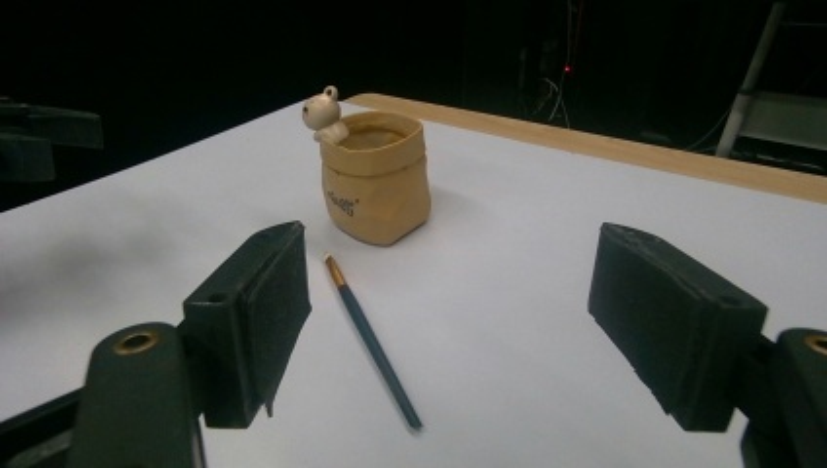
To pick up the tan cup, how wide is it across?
7.5 centimetres
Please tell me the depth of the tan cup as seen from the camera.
27.6 centimetres
